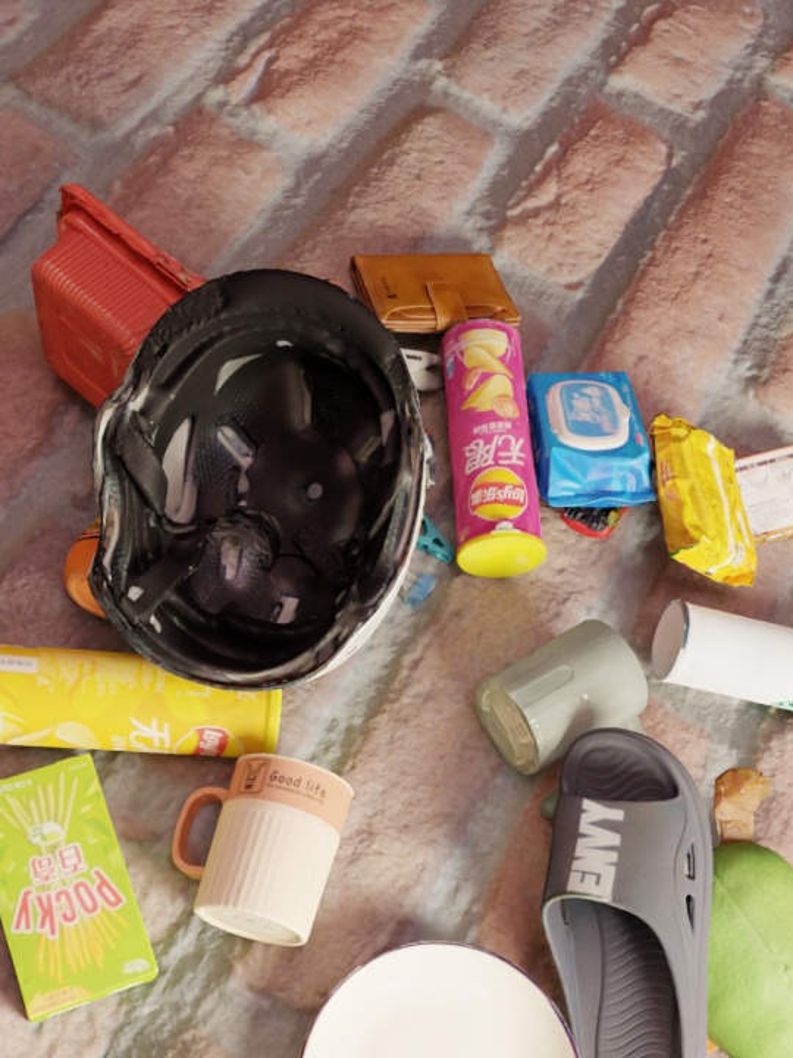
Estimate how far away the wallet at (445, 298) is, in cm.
118.0
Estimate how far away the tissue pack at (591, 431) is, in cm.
112.4
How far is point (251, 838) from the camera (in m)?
0.87
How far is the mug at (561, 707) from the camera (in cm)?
101.5
